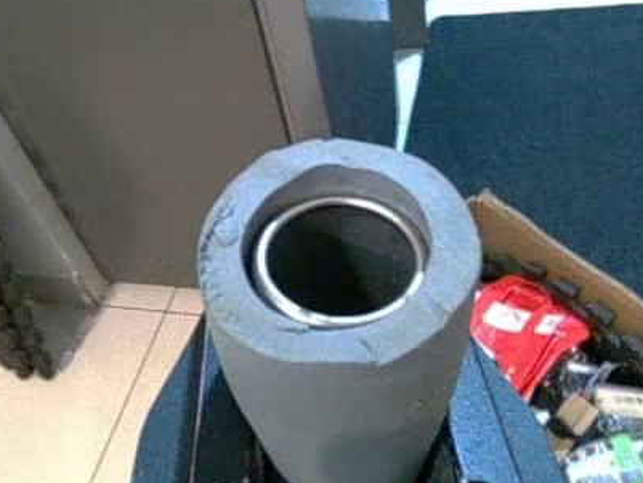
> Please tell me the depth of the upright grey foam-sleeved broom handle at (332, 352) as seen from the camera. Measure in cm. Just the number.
5.9
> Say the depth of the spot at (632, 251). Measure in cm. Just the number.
112.1
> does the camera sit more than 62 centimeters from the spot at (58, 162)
Yes.
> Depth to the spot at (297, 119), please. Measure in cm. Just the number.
85.3
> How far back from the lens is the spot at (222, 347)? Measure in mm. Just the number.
62
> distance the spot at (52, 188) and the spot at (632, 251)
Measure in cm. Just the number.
99.3
